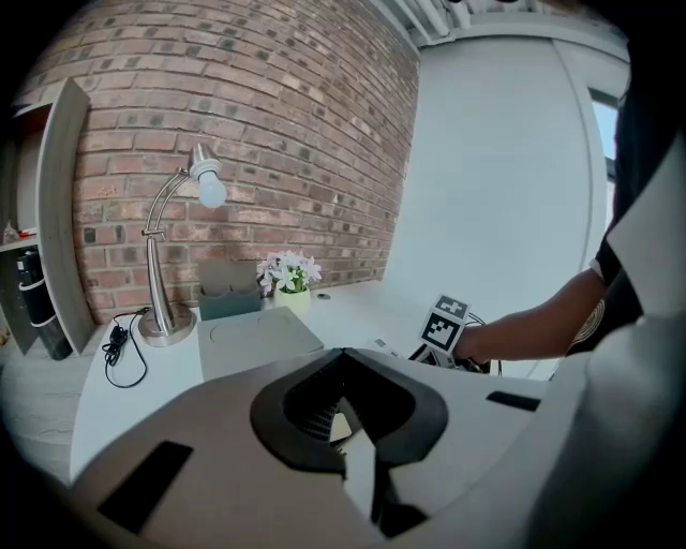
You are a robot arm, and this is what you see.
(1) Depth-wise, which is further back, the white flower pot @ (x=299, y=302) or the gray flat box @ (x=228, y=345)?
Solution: white flower pot
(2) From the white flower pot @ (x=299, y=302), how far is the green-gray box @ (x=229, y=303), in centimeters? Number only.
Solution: 20.6
